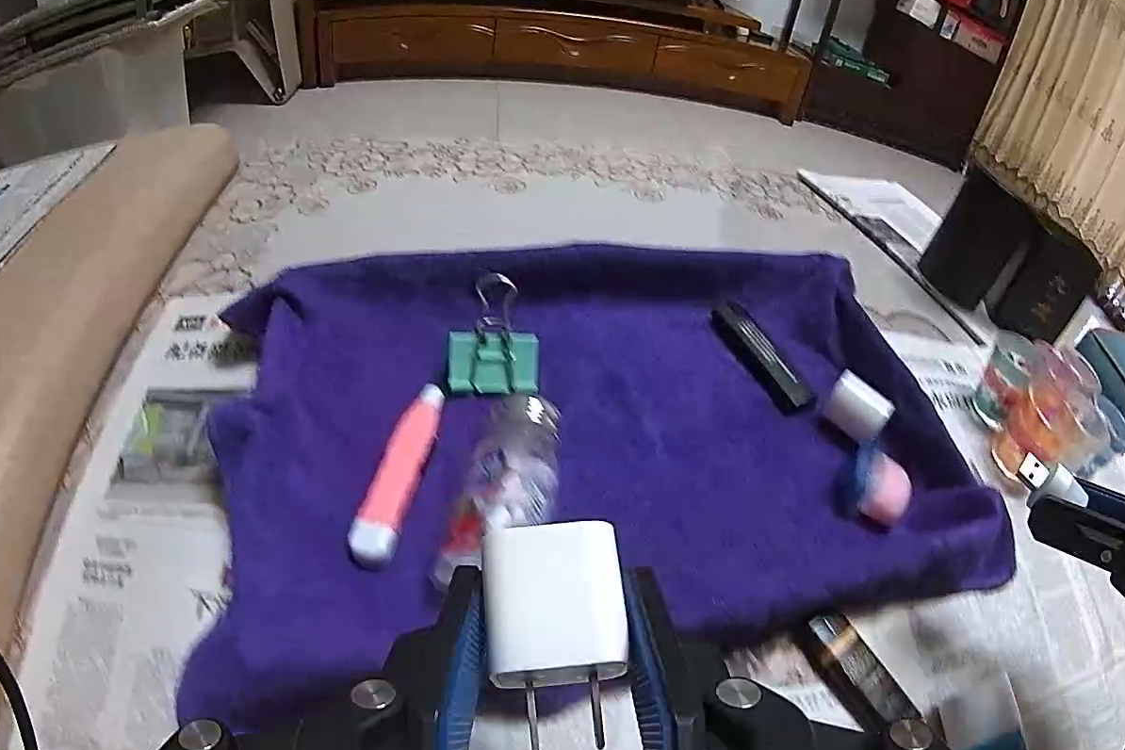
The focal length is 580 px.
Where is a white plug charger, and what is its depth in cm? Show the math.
Position in the image: (555, 598)
Opposite edges: (485, 634), (627, 629)
Apparent span = √((627 − 485)² + (634 − 629)²) = 142 px
Actual span ≈ 2.6 cm
Depth = focal length × actual span ÷ apparent span = 580 × 2.6 ÷ 142 = 10.6 cm
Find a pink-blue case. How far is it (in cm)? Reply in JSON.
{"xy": [878, 482], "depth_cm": 24.5}
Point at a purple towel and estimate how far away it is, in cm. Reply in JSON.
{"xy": [657, 462], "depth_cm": 26.0}
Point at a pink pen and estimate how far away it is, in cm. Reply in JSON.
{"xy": [398, 476], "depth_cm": 22.7}
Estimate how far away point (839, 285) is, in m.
0.321
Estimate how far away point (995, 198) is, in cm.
33.2
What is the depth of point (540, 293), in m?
0.311
